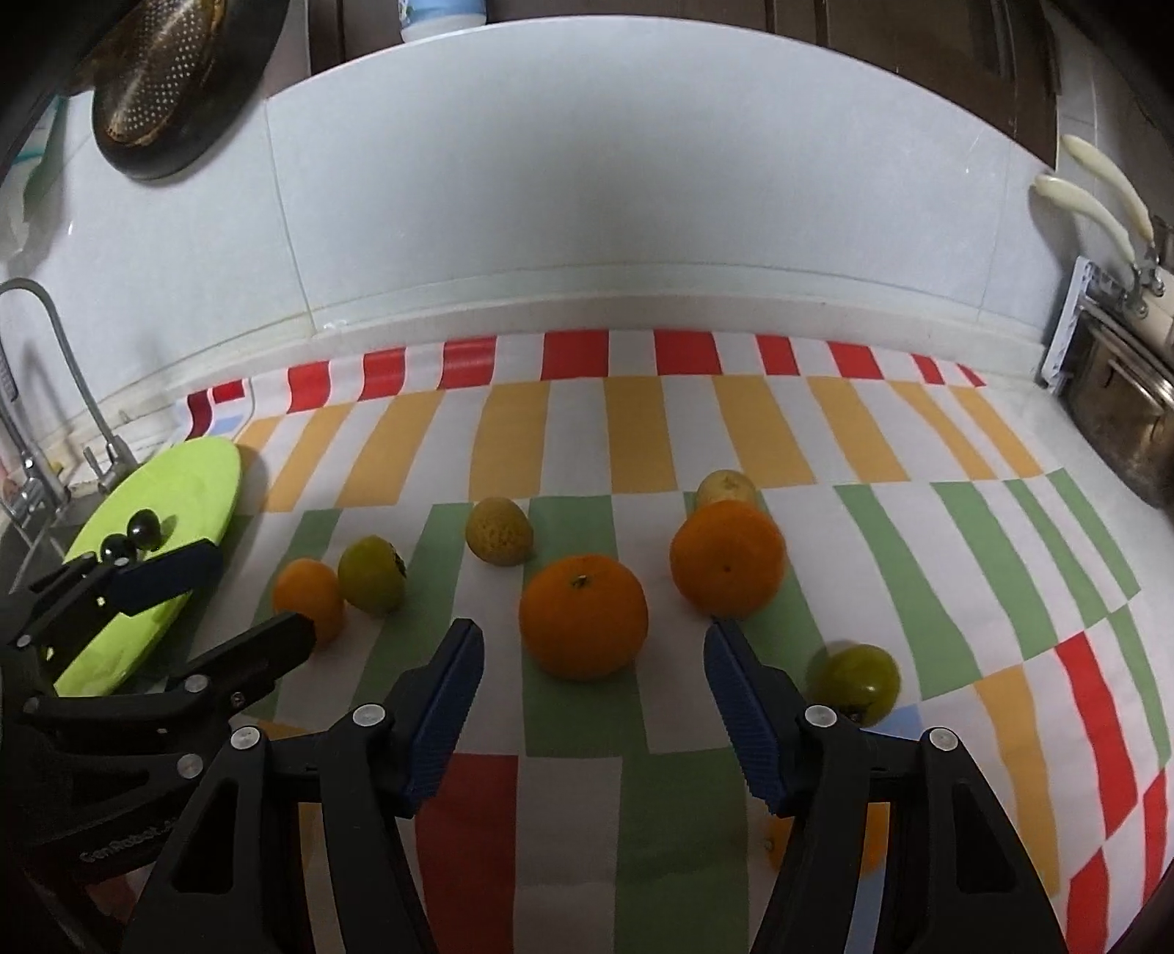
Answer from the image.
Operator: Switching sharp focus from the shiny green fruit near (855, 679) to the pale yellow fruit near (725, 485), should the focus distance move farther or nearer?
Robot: farther
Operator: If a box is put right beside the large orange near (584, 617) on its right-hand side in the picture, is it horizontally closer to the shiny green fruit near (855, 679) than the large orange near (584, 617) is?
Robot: yes
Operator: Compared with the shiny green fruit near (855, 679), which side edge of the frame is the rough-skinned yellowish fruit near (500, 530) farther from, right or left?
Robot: right
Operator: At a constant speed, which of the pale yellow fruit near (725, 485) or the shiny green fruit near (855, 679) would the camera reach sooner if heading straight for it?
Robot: the shiny green fruit
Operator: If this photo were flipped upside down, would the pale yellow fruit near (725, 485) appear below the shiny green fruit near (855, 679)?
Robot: yes
